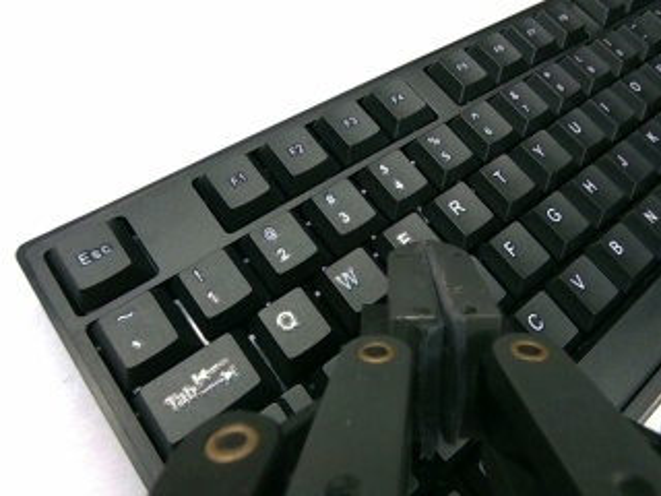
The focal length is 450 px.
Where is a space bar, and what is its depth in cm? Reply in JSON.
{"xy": [647, 331], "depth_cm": 12.3}
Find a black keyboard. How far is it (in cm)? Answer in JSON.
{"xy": [593, 145], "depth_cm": 14.8}
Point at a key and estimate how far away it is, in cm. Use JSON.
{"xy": [100, 263], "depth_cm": 10.4}
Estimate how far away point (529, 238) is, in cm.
12.7
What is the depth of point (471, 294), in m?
0.080
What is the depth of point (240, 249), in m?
0.115
